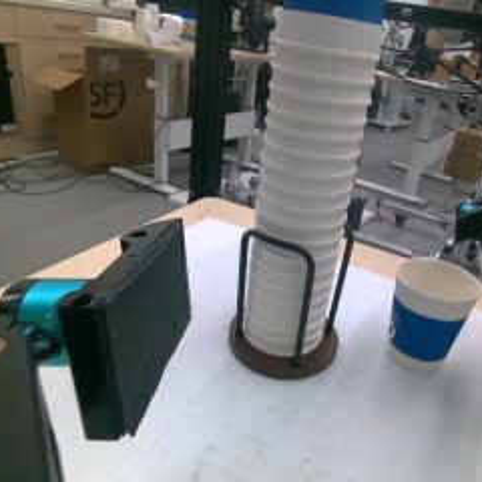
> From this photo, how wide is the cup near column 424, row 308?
I'd say 6.4 cm.
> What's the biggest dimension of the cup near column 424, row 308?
Somewhere around 11.2 cm.
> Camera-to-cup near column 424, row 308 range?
About 38.4 cm.
